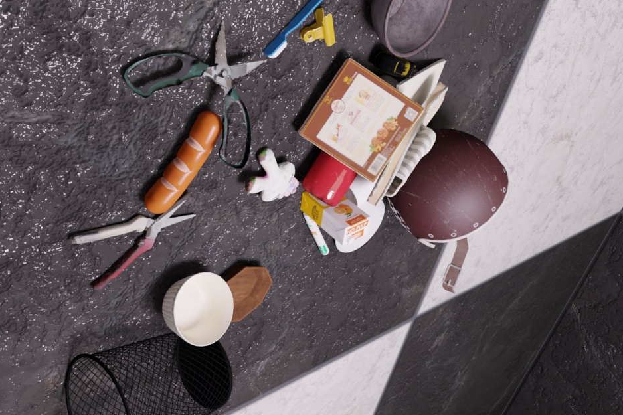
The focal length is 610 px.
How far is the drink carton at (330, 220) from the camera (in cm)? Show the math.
Edge pixels: (304, 191), (358, 240)
Actual size across the line of sight ≈ 12.8 cm
Size in pixels = sqrt((358 - 304)^2 + (240 - 191)^2) = 73 px
Distance = focal length * actual size / size in pixels = 610 * 12.8 / 73 = 107.0 cm
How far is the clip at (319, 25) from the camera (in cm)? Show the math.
Edge pixels: (319, 7), (330, 46)
Actual size across the line of sight ≈ 5.9 cm
Size in pixels = sqrt((330 - 319)^2 + (46 - 7)^2) = 41 px
Distance = focal length * actual size / size in pixels = 610 * 5.9 / 41 = 87.8 cm
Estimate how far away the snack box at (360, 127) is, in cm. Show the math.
Edge pixels: (322, 94), (399, 144)
Actual size across the line of sight ≈ 14.6 cm
Size in pixels = sqrt((399 - 322)^2 + (144 - 94)^2) = 92 px
Distance = focal length * actual size / size in pixels = 610 * 14.6 / 92 = 96.8 cm
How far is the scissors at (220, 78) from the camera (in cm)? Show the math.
Edge pixels: (126, 68), (246, 162)
Actual size across the line of sight ≈ 20.0 cm
Size in pixels = sqrt((246 - 126)^2 + (162 - 68)^2) = 152 px
Distance = focal length * actual size / size in pixels = 610 * 20.0 / 152 = 80.3 cm
